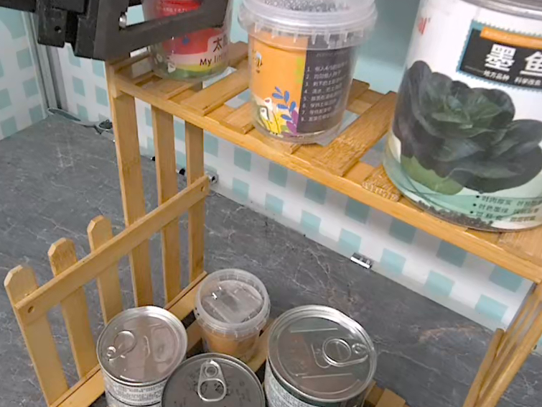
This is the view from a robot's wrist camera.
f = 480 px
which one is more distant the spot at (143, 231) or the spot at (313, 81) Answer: It would be the spot at (143, 231).
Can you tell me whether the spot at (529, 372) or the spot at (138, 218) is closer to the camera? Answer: It looks like the spot at (138, 218) is nearer.
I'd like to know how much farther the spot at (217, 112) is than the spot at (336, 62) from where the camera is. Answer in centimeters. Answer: That's about 6 centimeters.
